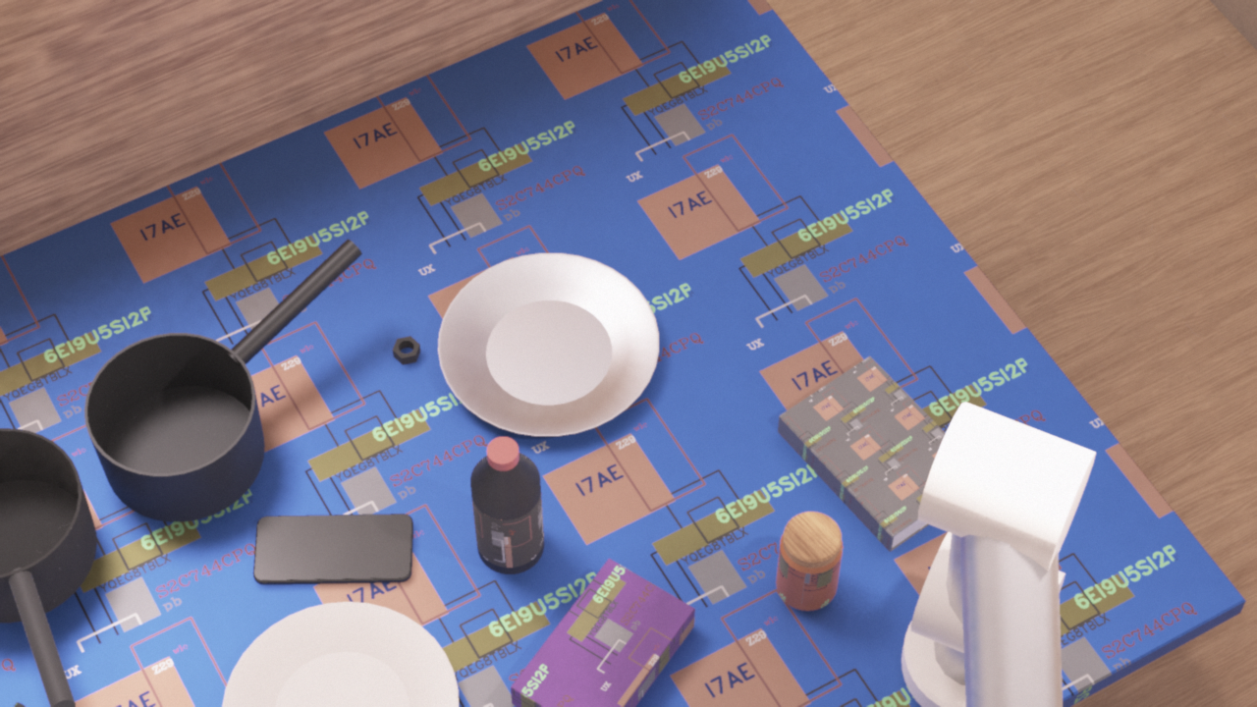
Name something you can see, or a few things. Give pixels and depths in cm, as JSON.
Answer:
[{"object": "plate", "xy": [548, 344], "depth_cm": 254.6}, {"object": "book", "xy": [868, 448], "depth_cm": 244.1}]

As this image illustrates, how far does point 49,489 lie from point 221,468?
20.0cm

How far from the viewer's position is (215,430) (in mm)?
2486

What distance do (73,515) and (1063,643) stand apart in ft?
3.273

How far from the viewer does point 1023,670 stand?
75.54 inches

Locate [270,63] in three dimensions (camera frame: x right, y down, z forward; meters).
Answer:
(-0.388, -0.315, 2.605)

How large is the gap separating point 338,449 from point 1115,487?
79.7cm

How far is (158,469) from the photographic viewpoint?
8.071 ft

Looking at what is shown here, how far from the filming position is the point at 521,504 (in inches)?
90.26

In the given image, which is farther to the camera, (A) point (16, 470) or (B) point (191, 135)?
(B) point (191, 135)

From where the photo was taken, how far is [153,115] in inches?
101.26

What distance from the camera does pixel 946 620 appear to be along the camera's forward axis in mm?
2192

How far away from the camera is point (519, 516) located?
90.80 inches

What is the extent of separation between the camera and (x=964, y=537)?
193.0cm

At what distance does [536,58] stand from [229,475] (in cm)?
66.2

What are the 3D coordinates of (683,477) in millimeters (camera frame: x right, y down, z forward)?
(56, 127, 2459)

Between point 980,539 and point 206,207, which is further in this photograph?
point 206,207
